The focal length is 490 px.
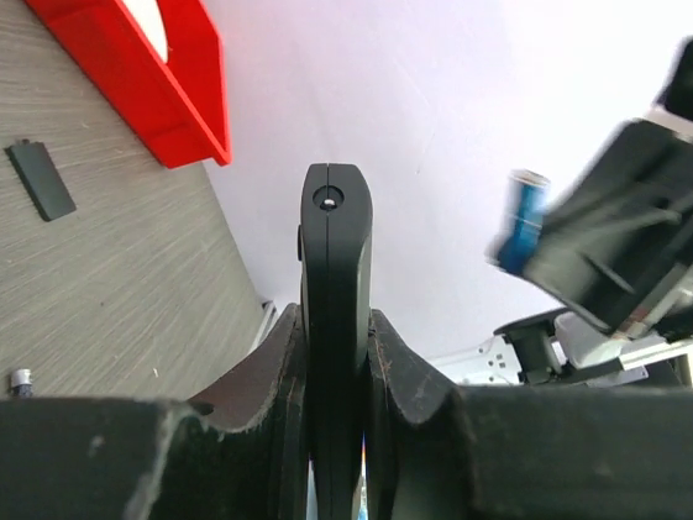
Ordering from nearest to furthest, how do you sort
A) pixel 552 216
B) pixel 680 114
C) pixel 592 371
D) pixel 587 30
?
pixel 552 216
pixel 680 114
pixel 592 371
pixel 587 30

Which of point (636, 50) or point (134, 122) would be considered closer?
point (134, 122)

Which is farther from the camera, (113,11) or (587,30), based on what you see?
(587,30)

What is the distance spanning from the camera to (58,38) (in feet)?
1.410

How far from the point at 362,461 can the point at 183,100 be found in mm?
461

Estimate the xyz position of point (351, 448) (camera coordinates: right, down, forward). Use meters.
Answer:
(0.001, 0.042, 0.107)

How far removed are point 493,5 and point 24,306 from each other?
707 mm

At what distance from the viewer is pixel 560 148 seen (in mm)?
765

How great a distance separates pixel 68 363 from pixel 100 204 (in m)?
0.156

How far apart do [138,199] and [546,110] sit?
60.6 cm

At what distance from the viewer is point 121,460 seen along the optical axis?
31mm

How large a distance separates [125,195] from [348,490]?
1.425ft

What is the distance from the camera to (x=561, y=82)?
2.410 ft

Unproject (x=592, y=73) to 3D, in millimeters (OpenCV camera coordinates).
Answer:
(374, -284, 730)

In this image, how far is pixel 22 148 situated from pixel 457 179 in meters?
0.607

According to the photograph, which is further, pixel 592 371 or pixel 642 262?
pixel 592 371

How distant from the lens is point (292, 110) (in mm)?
757

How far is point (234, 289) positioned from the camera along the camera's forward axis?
68.8cm

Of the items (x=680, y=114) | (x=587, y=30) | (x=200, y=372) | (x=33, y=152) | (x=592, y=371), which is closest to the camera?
(x=680, y=114)

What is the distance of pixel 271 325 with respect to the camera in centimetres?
79.9

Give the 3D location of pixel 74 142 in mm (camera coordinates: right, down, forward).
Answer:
(-233, -101, 412)

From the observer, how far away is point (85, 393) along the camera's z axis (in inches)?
13.09

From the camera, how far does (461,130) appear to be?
0.761m
